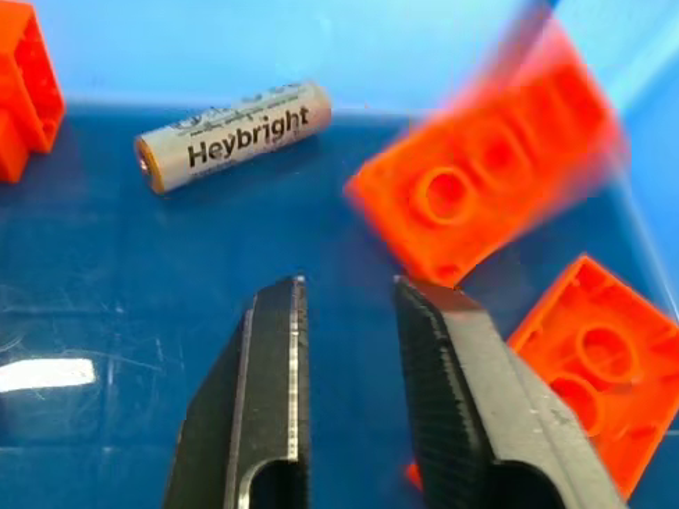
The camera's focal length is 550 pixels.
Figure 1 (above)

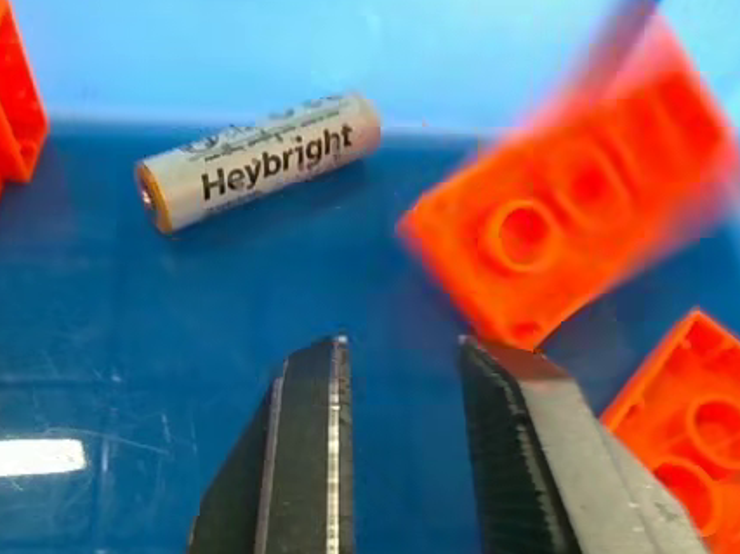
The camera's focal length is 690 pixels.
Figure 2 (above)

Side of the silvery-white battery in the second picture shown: left.
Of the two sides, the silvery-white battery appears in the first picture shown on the left.
